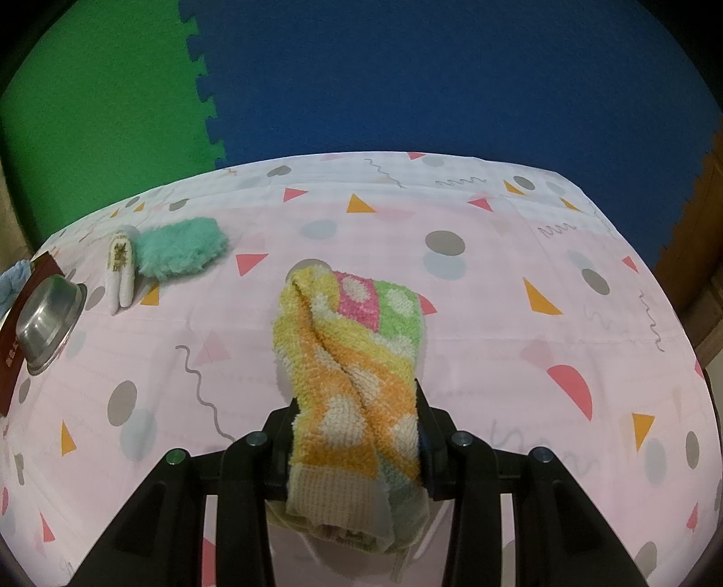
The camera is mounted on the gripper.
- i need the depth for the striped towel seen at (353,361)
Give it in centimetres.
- 9.0 centimetres.
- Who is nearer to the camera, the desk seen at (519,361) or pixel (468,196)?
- the desk seen at (519,361)
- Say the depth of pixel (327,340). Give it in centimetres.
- Maybe 9.6 centimetres.
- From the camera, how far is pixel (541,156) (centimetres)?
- It's about 30.6 centimetres away.
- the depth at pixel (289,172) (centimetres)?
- Maybe 29.8 centimetres.
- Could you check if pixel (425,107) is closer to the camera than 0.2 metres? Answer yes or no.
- no
